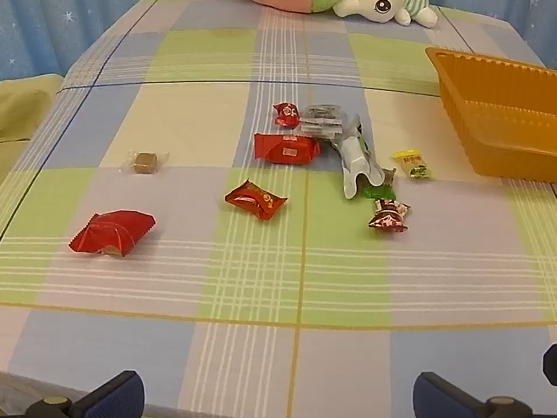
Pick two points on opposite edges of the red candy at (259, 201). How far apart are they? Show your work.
Real size ≈ 4.3 cm
Endpoints: (234, 189), (276, 210)
Size in the image = sqrt((276 - 234)^2 + (210 - 189)^2) = 47 px
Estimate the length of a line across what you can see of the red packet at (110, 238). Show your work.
Real size ≈ 3.6 cm
Endpoints: (109, 254), (114, 212)
Size in the image = sqrt((114 - 109)^2 + (254 - 212)^2) = 42 px
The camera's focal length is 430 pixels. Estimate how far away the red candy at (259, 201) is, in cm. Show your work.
Distance = focal length * real size / size in the image = 430 * 4.3 / 47 = 39.3 cm
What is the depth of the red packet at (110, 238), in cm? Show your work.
Distance = focal length * real size / size in the image = 430 * 3.6 / 42 = 36.9 cm
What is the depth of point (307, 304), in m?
0.340
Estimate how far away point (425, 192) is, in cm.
41.7
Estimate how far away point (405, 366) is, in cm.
30.8
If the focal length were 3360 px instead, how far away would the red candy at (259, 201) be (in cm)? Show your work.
Distance = focal length * real size / size in the image = 3360 * 4.3 / 47 = 307.4 cm
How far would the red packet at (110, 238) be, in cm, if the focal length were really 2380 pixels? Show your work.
Distance = focal length * real size / size in the image = 2380 * 3.6 / 42 = 204.0 cm
